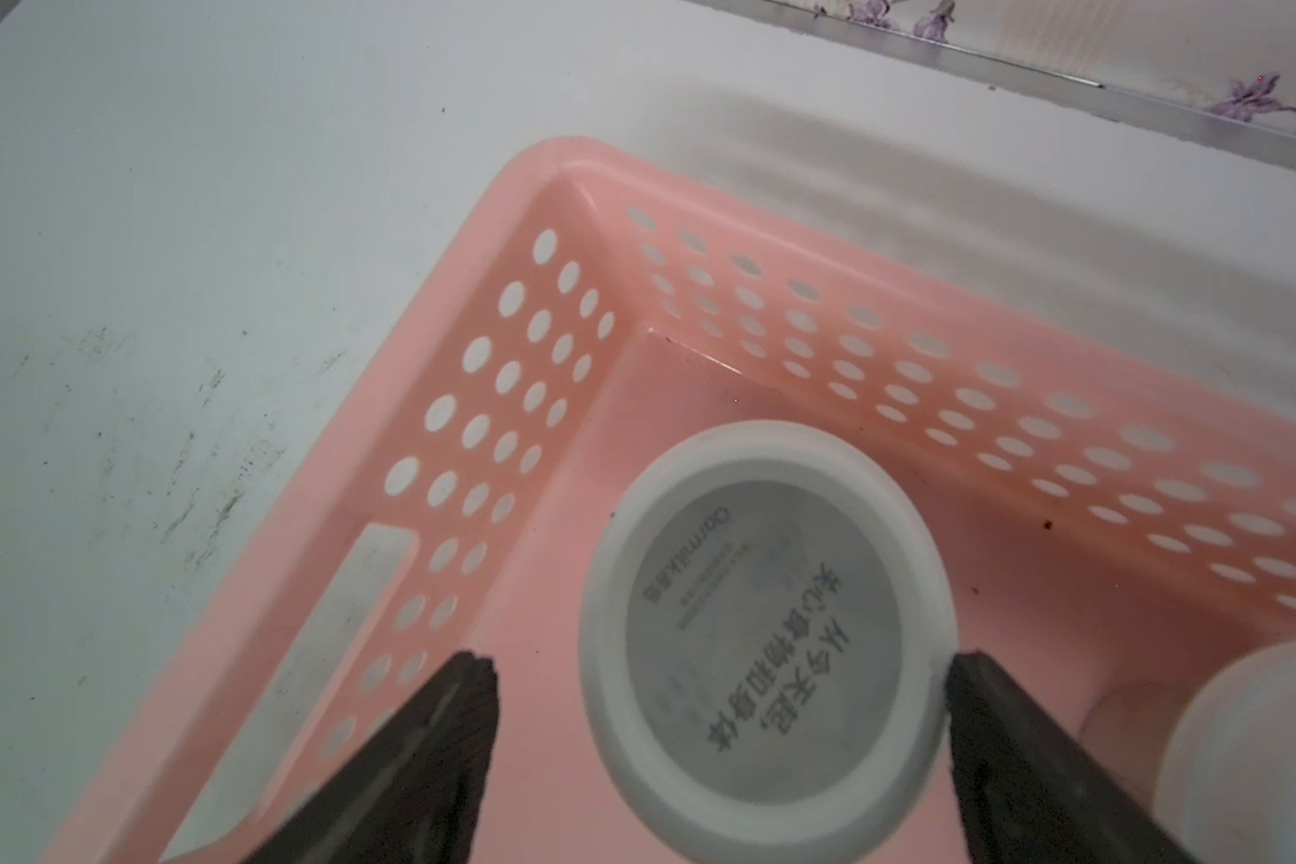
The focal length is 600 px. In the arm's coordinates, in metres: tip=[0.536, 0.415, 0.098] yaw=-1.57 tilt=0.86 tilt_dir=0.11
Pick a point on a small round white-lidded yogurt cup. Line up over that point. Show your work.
Small round white-lidded yogurt cup: pixel (768, 635)
Where the gripper would land: (715, 680)
Gap right in the picture: about 0.009 m
Gap up in the picture: about 0.007 m
Picture right, in the arm's axes = (cos(yaw), sin(yaw)) = (cos(-1.57), sin(-1.57)) = (0.001, -1.000)
Picture up, in the arm's axes = (-sin(yaw), cos(yaw)) = (1.000, 0.001)
Move = gap right * picture right + gap up * picture up = 0.009 * (0.001, -1.000) + 0.007 * (1.000, 0.001) = (0.007, -0.009) m
New position = tip + move = (0.536, 0.415) + (0.007, -0.009) = (0.543, 0.406) m
Length of the move = sqrt(0.007^2 + (-0.009)^2) = 0.011 m
Lined up already (within 0.02 m)? 0.011 < 0.02, so yes
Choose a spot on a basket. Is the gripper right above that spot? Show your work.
Basket: pixel (1158, 528)
Where the gripper would land: (715, 680)
Gap right in the picture: about 0.105 m
Gap up in the picture: about 0.029 m
Picture right, in the arm's axes = (cos(yaw), sin(yaw)) = (cos(-1.57), sin(-1.57)) = (0.001, -1.000)
Picture up, in the arm's axes = (-sin(yaw), cos(yaw)) = (1.000, 0.001)
Move = gap right * picture right + gap up * picture up = 0.105 * (0.001, -1.000) + 0.029 * (1.000, 0.001) = (0.029, -0.105) m
New position = tip + move = (0.536, 0.415) + (0.029, -0.105) = (0.565, 0.310) m
Length of the move = sqrt(0.029^2 + (-0.105)^2) = 0.109 m
Lined up (within 0.02 m)? 0.109 >= 0.02, so no
